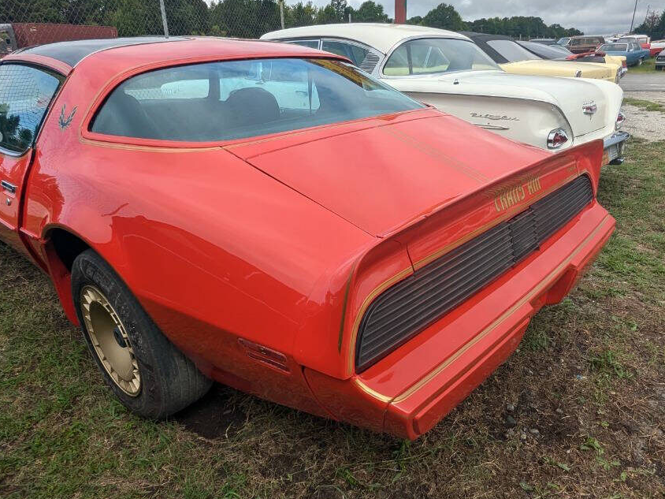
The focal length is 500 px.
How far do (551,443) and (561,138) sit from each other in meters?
2.59

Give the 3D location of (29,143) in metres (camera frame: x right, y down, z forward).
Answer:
(-1.37, -0.48, 2.38)

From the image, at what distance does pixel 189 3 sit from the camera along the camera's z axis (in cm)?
1038

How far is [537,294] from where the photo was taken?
5.74 feet

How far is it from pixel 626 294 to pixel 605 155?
1779 millimetres

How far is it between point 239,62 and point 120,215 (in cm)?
101

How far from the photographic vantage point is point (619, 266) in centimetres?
313

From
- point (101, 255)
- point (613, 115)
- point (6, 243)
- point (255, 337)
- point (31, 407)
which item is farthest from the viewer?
point (613, 115)

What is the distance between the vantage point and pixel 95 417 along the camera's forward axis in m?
2.08

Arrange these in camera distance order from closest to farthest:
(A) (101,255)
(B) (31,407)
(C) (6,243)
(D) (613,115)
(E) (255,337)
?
(E) (255,337) < (A) (101,255) < (B) (31,407) < (C) (6,243) < (D) (613,115)

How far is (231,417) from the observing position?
204 centimetres

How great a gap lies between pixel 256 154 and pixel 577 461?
154 centimetres

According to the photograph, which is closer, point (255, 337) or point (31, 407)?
point (255, 337)

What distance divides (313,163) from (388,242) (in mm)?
530

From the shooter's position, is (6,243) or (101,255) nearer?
(101,255)

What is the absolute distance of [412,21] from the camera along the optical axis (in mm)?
49708

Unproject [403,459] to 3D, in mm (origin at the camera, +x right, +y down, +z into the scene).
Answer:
(254, 756, 1773)

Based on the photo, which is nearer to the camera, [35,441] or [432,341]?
[432,341]

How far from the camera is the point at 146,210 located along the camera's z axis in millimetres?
1629

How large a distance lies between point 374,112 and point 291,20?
60.6ft

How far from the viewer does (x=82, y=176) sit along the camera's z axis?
6.27 ft

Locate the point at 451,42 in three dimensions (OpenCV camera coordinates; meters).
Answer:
(1.30, -2.27, 5.49)

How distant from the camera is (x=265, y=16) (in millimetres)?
12459
